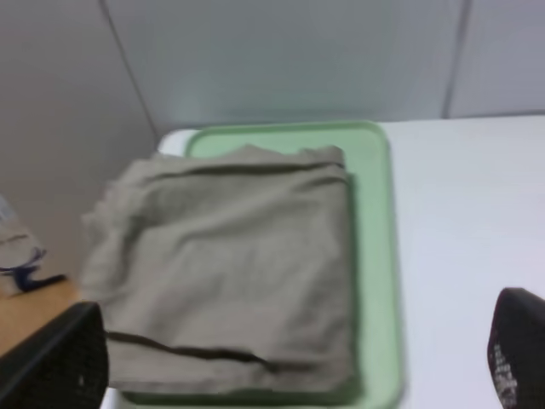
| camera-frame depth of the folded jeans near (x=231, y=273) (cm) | 45.7 |
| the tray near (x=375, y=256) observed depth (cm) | 54.1 |
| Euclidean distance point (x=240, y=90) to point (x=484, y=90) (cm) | 30.1 |
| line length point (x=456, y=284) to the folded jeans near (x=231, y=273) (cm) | 22.6 |
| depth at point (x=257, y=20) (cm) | 58.0 |
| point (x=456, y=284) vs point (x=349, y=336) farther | point (x=456, y=284) |
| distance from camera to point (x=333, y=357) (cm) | 41.1 |
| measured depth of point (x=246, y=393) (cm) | 42.7 |
